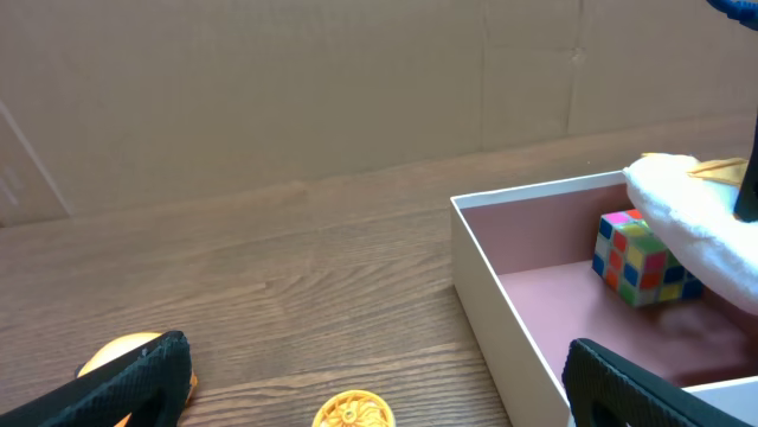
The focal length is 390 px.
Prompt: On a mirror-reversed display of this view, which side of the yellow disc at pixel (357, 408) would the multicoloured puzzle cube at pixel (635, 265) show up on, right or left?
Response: left

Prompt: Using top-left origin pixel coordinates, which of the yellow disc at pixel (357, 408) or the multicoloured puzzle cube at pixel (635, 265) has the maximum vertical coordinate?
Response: the yellow disc

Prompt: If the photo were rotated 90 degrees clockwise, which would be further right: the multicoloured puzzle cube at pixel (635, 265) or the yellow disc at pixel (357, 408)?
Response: the multicoloured puzzle cube

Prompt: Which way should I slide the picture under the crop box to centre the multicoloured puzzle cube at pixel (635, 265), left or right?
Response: left

